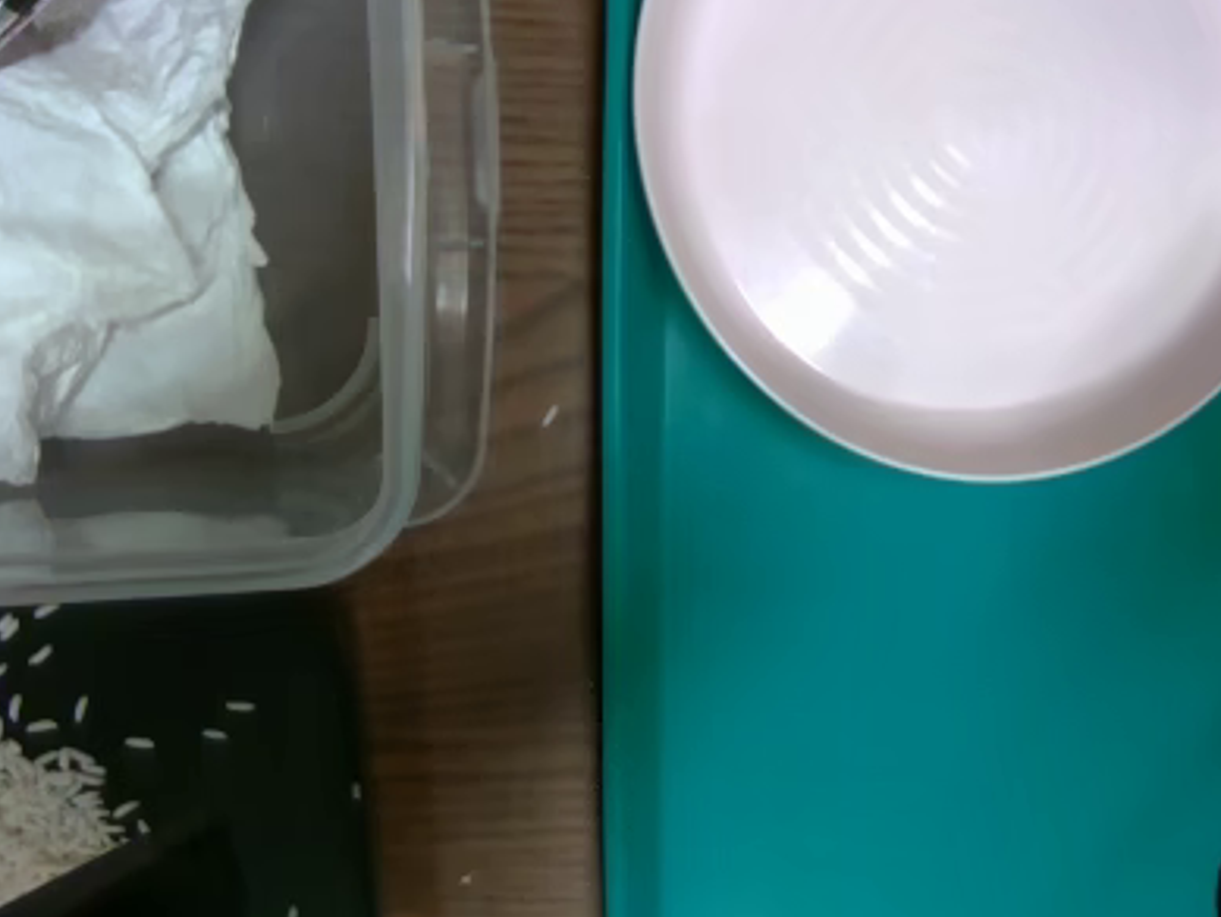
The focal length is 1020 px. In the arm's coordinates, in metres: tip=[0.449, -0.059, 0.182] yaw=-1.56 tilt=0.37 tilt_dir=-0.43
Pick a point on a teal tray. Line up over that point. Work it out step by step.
Teal tray: at (974, 695)
Spot straight below the gripper: (621, 552)
Offset right in the picture ≈ 0.104 m
Offset up in the picture ≈ -0.044 m
Picture right, in the arm's axes = (cos(yaw), sin(yaw)) = (cos(-1.56), sin(-1.56)) = (0.011, -1.000)
Picture up, in the arm's axes = (-sin(yaw), cos(yaw)) = (1.000, 0.011)
Move = offset right × picture right + offset up × picture up = 0.104 × (0.011, -1.000) + (-0.044) × (1.000, 0.011) = (-0.043, -0.104) m
New position = tip + move = (0.449, -0.059) + (-0.043, -0.104) = (0.406, -0.163) m
Distance to move = √((-0.043)² + (-0.104)²) = 0.113 m
Lined up to begin with (within 0.02 m)? 0.113 ≥ 0.02, so no
